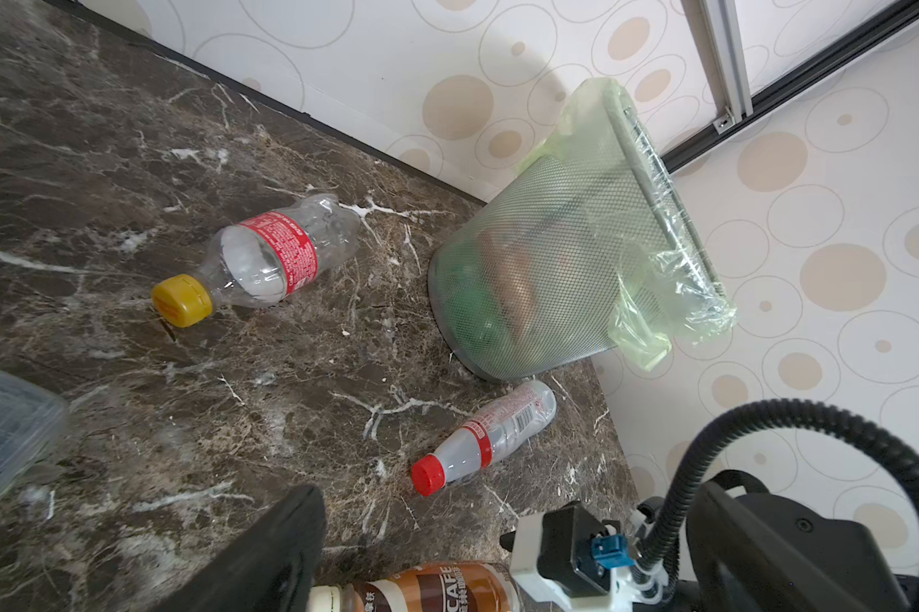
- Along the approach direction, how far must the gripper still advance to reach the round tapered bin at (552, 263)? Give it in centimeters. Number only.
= 27.5
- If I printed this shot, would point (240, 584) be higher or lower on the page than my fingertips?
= lower
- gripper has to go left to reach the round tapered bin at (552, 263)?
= no
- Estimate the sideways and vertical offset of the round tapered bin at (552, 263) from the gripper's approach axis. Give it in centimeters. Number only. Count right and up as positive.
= (5.1, -4.8)
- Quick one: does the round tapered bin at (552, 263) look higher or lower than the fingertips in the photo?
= higher
